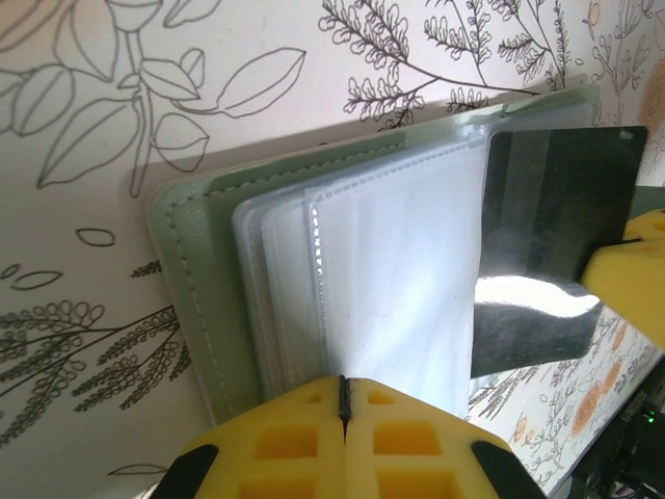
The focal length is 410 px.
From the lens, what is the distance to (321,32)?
78 mm

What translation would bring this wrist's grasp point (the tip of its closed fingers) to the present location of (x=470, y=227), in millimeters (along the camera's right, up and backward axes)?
(36, 41, -20)

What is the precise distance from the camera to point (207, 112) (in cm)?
7.0

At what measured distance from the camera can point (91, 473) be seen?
0.075 metres

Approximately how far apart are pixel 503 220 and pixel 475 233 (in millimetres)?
12

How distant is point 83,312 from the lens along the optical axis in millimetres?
66

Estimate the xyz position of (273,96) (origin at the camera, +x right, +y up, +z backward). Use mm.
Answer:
(-12, 29, -76)

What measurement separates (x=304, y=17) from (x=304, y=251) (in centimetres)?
4.4

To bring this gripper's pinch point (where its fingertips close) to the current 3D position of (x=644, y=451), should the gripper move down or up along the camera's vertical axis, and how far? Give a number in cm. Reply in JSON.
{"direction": "down", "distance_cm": 13.7}

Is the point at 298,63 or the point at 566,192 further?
the point at 566,192

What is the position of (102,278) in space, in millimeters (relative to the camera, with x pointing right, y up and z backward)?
(-39, -5, -66)

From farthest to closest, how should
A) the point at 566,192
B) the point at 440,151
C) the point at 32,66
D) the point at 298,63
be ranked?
the point at 566,192, the point at 440,151, the point at 298,63, the point at 32,66

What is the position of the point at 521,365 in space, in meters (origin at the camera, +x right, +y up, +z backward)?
(0.067, -0.042, -0.146)

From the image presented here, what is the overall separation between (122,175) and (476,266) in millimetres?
97

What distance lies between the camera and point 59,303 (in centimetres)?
6.4

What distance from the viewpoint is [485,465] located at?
57 mm

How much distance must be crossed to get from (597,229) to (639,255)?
1.4cm

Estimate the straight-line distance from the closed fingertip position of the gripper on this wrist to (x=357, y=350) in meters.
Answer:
0.011

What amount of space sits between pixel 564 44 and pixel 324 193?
0.111 meters

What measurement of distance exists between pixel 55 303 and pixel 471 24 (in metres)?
0.111

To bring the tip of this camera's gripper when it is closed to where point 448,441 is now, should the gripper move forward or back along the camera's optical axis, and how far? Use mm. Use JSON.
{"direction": "back", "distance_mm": 30}

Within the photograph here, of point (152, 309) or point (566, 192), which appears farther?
point (566, 192)

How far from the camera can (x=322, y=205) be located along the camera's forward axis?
0.079 metres

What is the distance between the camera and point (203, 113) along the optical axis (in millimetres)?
69

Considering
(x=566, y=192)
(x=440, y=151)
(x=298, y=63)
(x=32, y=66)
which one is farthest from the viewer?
(x=566, y=192)

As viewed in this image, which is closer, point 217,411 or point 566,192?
point 217,411

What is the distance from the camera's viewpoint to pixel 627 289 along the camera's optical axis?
12.6 centimetres
